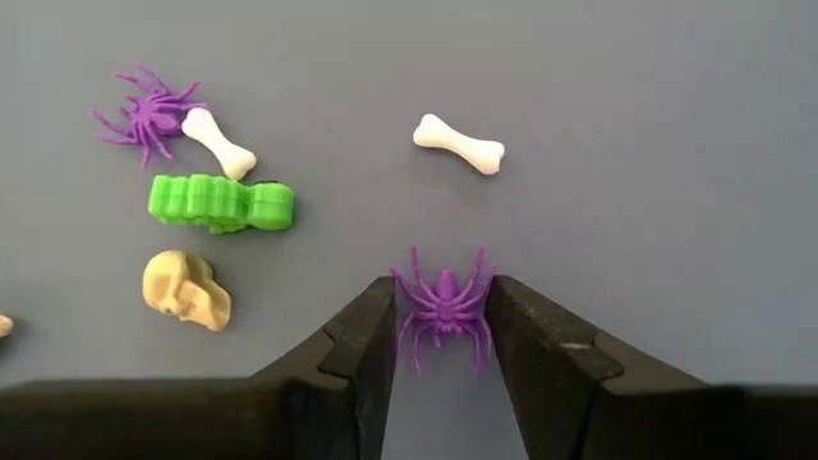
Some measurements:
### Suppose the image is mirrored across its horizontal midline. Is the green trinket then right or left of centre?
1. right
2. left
2.

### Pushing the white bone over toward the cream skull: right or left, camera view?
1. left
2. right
1.

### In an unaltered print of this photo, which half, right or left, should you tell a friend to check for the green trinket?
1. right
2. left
2.

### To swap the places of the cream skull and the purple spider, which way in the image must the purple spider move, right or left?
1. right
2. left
2.

